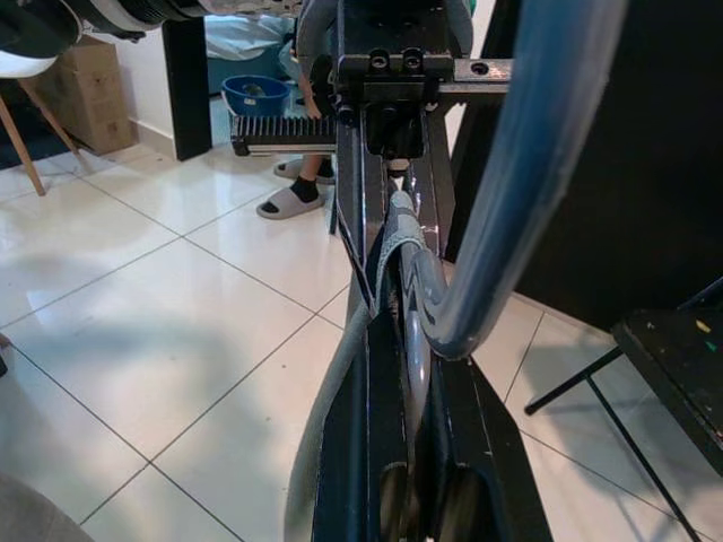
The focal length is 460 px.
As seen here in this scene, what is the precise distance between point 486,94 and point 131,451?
0.918m

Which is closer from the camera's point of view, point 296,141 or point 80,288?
point 296,141

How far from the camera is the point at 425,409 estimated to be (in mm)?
72

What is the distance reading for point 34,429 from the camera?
832 mm

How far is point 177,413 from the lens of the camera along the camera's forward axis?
880 millimetres

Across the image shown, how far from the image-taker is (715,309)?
32.10 inches

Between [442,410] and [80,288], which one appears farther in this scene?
[80,288]

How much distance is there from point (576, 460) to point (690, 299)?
0.425 m

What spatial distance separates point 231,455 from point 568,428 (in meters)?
0.678

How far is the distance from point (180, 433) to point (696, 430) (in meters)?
0.847

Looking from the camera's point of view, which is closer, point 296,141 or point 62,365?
point 296,141

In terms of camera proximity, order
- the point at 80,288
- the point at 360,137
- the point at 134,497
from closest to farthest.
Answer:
the point at 360,137
the point at 134,497
the point at 80,288

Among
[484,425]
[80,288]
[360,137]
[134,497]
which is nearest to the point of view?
[484,425]

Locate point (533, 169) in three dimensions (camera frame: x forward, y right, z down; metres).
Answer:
(0.055, 0.021, -0.011)

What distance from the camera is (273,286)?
116.7cm

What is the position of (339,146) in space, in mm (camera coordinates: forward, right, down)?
(131, -7, -34)

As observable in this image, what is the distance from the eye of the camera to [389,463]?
2.43 inches

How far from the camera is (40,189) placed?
1.304 metres

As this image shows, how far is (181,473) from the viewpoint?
810 mm

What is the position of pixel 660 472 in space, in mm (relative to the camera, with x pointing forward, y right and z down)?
(896, 587, 414)

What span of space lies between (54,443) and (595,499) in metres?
1.002

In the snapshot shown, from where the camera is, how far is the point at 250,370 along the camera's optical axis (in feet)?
3.175

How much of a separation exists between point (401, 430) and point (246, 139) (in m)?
0.139
